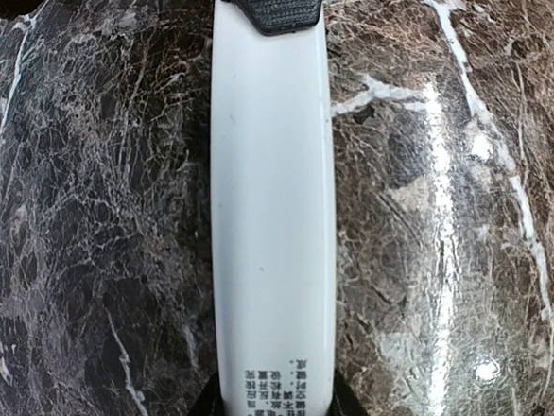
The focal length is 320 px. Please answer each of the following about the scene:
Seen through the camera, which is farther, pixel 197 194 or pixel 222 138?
pixel 197 194

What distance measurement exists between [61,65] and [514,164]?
214 mm

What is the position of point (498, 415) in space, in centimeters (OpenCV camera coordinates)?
(8.9, 8.2, 9.0)

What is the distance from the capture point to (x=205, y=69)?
120mm

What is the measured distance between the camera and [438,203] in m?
0.103

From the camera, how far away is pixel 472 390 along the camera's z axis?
3.67 inches

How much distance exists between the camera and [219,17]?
7.9cm

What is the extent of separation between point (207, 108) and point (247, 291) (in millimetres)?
75

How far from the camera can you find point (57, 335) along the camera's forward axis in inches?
4.65

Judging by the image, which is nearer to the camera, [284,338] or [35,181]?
[284,338]

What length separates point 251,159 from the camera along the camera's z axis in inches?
3.00

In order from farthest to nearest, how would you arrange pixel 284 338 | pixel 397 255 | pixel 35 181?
pixel 35 181
pixel 397 255
pixel 284 338

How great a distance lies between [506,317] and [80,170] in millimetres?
182

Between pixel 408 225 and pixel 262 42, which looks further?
pixel 408 225

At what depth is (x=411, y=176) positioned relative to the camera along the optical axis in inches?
4.15

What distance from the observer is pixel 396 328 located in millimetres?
101

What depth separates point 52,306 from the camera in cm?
12.0

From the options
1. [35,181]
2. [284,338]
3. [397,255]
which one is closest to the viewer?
[284,338]

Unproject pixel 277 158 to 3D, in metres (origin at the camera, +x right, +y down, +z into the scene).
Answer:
(0.000, -0.012, 0.076)

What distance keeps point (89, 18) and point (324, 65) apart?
144 millimetres

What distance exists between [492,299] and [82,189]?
169 mm

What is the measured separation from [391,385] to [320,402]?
4.3 cm

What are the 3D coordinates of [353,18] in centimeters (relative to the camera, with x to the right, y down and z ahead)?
(3.1, -7.7, 11.4)
